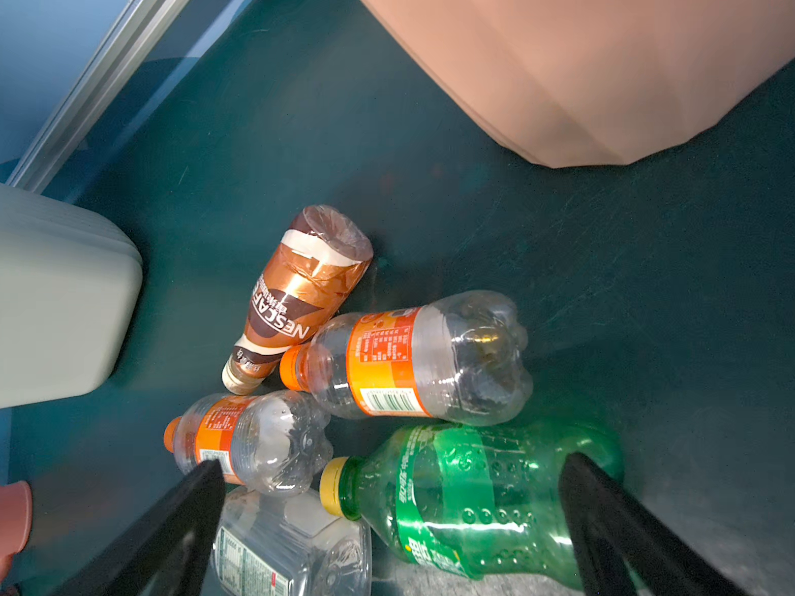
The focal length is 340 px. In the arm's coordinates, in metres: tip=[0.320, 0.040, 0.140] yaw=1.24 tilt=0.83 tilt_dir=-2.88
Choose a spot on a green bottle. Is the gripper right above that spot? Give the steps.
Green bottle: at (454, 492)
Spot straight below the gripper: (466, 425)
Gap right in the picture ≈ -0.003 m
Gap up in the picture ≈ -0.024 m
Picture right, in the arm's axes = (cos(yaw), sin(yaw)) = (cos(1.24), sin(1.24)) = (0.325, 0.946)
Picture up, in the arm's axes = (-sin(yaw), cos(yaw)) = (-0.946, 0.325)
Move = gap right × picture right + gap up × picture up = -0.003 × (0.325, 0.946) + (-0.024) × (-0.946, 0.325) = (0.022, -0.011) m
Goal = tip + move = (0.320, 0.040) + (0.022, -0.011) = (0.342, 0.029) m
Distance to move = √(0.022² + (-0.011)²) = 0.025 m
Lined up (within 0.02 m)? 0.025 ≥ 0.02, so no
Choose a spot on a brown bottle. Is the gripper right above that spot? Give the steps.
Brown bottle: at (314, 270)
Spot straight below the gripper: (466, 425)
Gap right in the picture ≈ -0.085 m
Gap up in the picture ≈ 0.080 m
Picture right, in the arm's axes = (cos(yaw), sin(yaw)) = (cos(1.24), sin(1.24)) = (0.325, 0.946)
Picture up, in the arm's axes = (-sin(yaw), cos(yaw)) = (-0.946, 0.325)
Move = gap right × picture right + gap up × picture up = -0.085 × (0.325, 0.946) + 0.080 × (-0.946, 0.325) = (-0.103, -0.054) m
Goal = tip + move = (0.320, 0.040) + (-0.103, -0.054) = (0.217, -0.014) m
Distance to move = √((-0.103)² + (-0.054)²) = 0.116 m
Lined up (within 0.02 m)? 0.116 ≥ 0.02, so no
